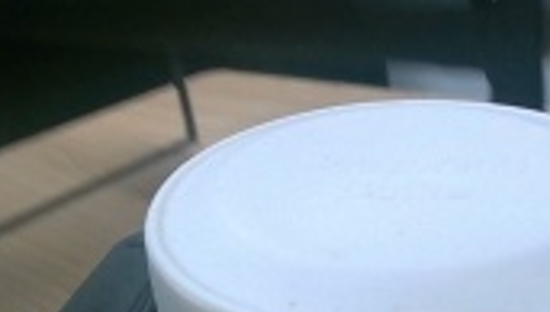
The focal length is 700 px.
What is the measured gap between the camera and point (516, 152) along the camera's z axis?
7.1cm

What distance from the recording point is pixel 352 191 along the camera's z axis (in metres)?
0.069

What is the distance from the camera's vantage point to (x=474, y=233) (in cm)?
5.9

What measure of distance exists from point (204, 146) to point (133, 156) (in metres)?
0.059

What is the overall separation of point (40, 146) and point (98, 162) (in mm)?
98

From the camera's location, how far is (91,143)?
0.637m

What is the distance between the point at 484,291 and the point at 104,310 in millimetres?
43

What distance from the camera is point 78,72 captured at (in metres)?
1.409

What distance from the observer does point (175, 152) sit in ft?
1.890

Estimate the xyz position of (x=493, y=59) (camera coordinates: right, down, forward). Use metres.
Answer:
(0.046, -0.020, 0.147)

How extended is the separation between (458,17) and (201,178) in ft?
0.320

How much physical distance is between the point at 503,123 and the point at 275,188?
0.027m

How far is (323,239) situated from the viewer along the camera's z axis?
0.203ft

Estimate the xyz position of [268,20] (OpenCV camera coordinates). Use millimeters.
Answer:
(-1, -37, 200)

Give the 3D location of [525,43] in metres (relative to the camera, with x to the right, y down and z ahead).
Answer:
(0.052, -0.023, 0.143)

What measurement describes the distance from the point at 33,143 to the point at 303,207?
638mm

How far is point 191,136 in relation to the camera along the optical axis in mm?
597

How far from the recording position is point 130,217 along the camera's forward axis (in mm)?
475
